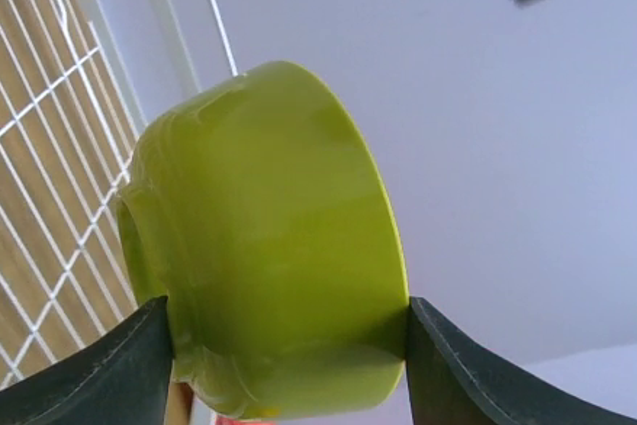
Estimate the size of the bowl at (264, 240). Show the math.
Physical span: about 9.2 cm
Edge pixels: (209, 90), (317, 415)
Span in the image = sqrt((317 - 209)^2 + (415 - 90)^2) = 342 px
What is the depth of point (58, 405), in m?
0.08
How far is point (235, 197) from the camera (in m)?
0.13
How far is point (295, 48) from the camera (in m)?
0.60
